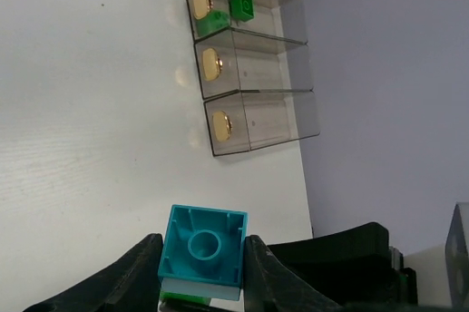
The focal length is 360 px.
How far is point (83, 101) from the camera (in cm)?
36.0
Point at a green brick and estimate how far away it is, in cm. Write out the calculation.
Location: (217, 20)
Edge pixels: (197, 28), (227, 15)
Size in the image = √((227 − 197)² + (28 − 15)²) = 33 px
Physical size ≈ 4.3 cm
Depth = focal length × physical size / size in the image = 360 × 4.3 / 33 = 46.9 cm
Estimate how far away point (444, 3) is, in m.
0.537
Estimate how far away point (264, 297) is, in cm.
8.4
